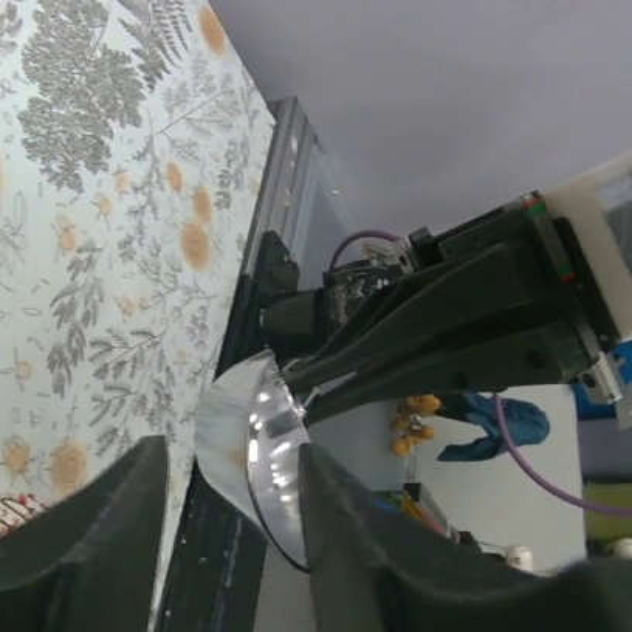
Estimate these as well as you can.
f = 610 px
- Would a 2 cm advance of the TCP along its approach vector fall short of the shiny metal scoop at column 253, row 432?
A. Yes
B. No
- A.
